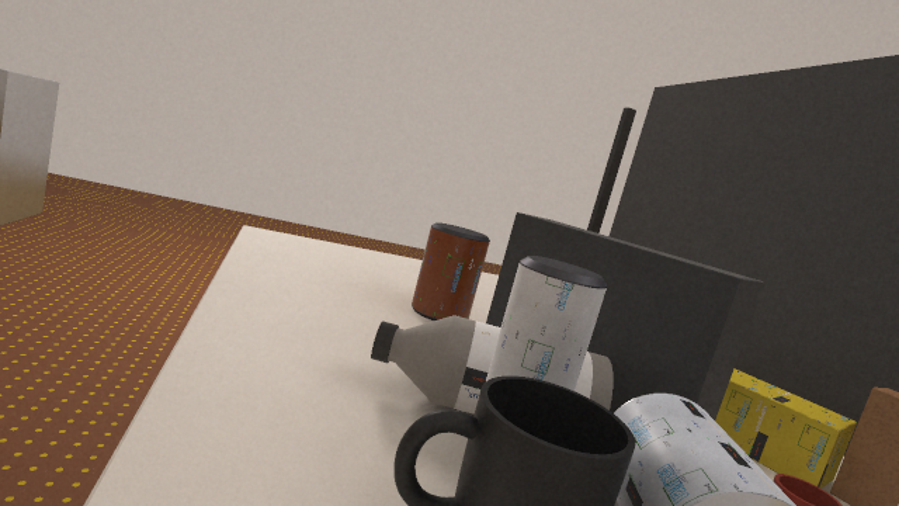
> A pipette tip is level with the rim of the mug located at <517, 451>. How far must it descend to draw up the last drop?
3 in
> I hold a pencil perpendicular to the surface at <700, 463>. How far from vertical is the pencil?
28°
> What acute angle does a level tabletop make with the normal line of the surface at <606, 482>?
1°
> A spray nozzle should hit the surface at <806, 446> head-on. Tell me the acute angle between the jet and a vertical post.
90°
